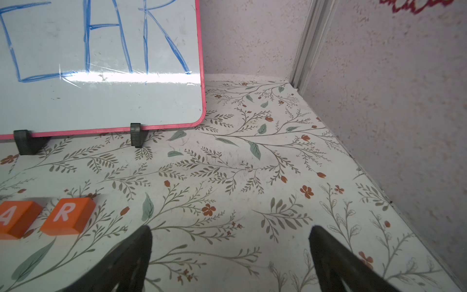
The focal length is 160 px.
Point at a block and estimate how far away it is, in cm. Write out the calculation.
Pixel: (67, 220)
Edge pixels: (55, 207), (84, 227)
Span in pixels = √((84 - 55)² + (227 - 207)²) = 35 px
Actual span ≈ 3.5 cm
Depth = focal length · actual span / span in pixels = 160 · 3.5 / 35 = 16.0 cm
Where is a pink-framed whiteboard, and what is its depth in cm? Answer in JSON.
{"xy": [140, 80], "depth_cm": 23.7}
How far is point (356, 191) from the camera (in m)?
0.217
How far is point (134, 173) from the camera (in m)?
0.217
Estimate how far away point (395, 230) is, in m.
0.185
